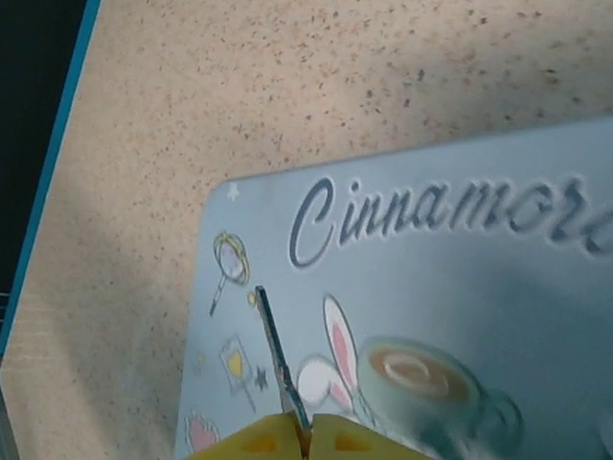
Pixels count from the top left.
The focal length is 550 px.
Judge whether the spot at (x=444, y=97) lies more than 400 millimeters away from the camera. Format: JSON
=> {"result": false}
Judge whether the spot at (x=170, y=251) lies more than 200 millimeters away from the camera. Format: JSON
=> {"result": true}
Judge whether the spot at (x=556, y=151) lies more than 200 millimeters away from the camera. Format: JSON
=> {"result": false}
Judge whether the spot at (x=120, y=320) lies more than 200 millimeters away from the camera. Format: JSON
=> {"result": true}
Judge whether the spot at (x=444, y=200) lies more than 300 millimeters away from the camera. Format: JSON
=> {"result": false}
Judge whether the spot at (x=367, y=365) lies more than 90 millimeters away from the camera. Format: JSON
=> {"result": true}
